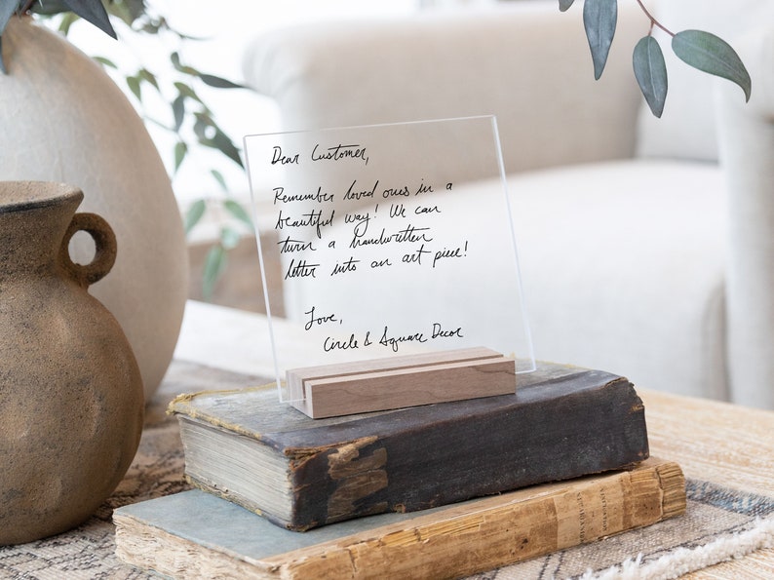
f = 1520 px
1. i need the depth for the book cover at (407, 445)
81.8 cm.
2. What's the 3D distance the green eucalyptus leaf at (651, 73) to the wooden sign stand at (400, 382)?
21.8 cm.
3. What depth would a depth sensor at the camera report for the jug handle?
94.2 cm.
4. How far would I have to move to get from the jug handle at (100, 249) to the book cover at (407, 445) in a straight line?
25.1 cm.
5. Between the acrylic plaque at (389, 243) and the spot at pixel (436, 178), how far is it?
5.0 cm.
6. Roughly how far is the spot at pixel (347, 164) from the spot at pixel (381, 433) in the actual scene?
16.8 cm.
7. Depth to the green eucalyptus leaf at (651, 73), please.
82.0 cm.
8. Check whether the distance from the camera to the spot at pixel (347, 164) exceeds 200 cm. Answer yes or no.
No.
